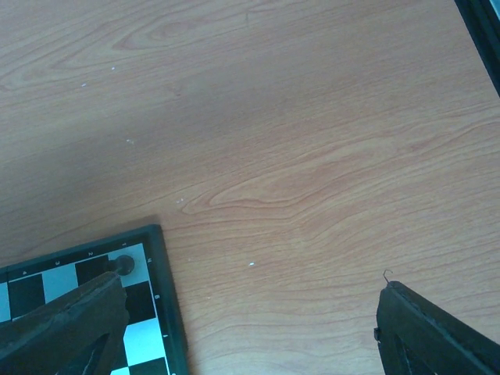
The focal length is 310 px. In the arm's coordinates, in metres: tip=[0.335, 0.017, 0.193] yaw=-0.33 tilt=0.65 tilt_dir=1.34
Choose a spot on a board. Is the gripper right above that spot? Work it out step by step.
Board: at (153, 348)
Spot straight below the gripper: (269, 266)
Offset right in the picture ~ -0.096 m
Offset up in the picture ~ -0.068 m
Picture right, in the arm's axes = (cos(yaw), sin(yaw)) = (cos(-0.33), sin(-0.33)) = (0.946, -0.324)
Picture up, in the arm's axes = (-sin(yaw), cos(yaw)) = (0.324, 0.946)
Move = offset right * picture right + offset up * picture up = -0.096 * (0.946, -0.324) + (-0.068) * (0.324, 0.946) = (-0.113, -0.033) m
Target = tip + move = (0.335, 0.017) + (-0.113, -0.033) = (0.222, -0.016) m
Distance to move = sqrt((-0.113)**2 + (-0.033)**2) = 0.118 m
Lined up (within 0.02 m)? 0.118 >= 0.02, so no
